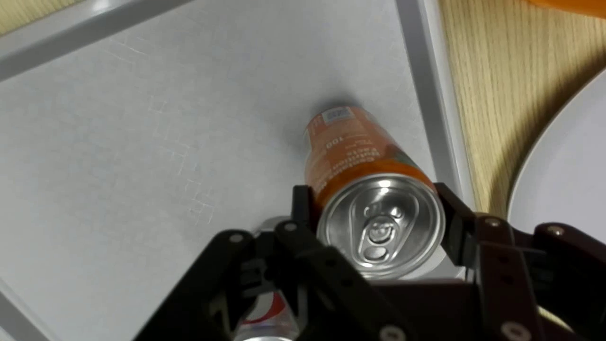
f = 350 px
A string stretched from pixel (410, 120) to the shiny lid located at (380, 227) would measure 12.3 cm.
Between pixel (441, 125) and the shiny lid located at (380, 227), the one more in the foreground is the shiny lid located at (380, 227).
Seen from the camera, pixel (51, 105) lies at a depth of 23.2 cm.
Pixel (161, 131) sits 24.3 cm from the camera.
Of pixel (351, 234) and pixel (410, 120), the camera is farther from pixel (410, 120).
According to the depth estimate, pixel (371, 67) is 23.0 cm from the camera.
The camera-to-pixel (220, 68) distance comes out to 22.7 cm.
